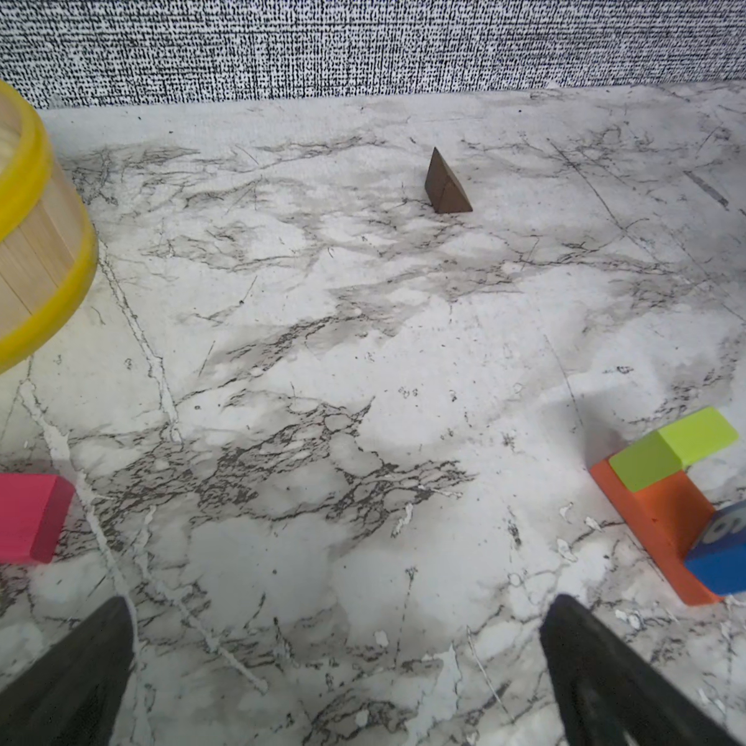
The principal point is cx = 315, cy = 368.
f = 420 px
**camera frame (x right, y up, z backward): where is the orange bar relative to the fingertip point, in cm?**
13.8, 0.1, -7.9

